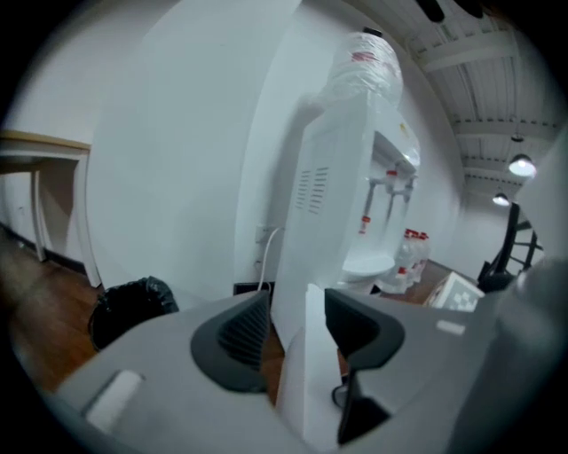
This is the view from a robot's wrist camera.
- distance from camera to the spot at pixel (297, 174): 421 mm
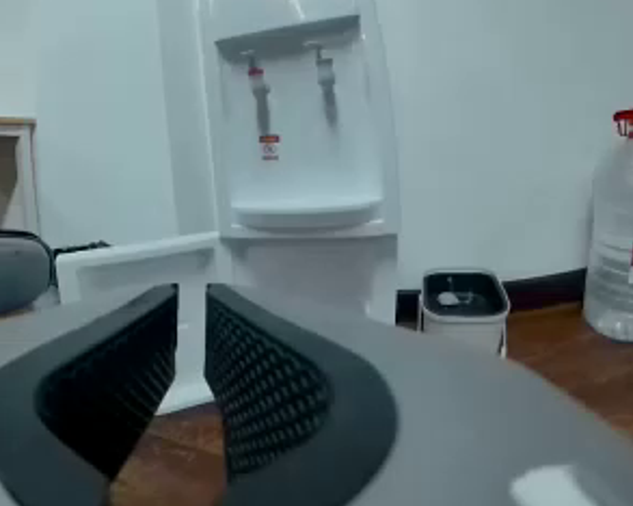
- distance from camera to the door at (132, 271): 474 mm
